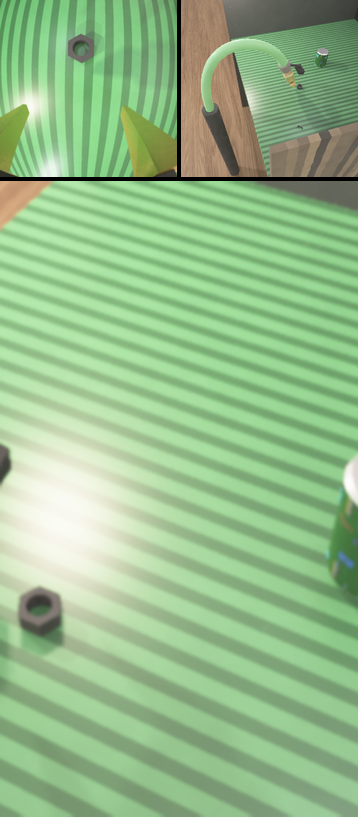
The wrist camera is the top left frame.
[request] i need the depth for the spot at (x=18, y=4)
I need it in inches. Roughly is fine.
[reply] 5 in, roughly.
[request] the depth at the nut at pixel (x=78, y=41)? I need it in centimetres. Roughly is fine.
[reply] Maybe 13 cm.
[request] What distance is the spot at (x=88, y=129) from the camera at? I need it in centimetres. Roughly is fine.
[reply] It's roughly 17 cm from the lens.
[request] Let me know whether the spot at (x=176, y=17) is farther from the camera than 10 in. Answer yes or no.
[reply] No.
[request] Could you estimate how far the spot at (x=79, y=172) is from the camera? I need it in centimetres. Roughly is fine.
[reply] It's roughly 19 cm from the lens.
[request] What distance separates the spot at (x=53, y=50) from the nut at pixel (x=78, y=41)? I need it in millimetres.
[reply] Approximately 42 mm.
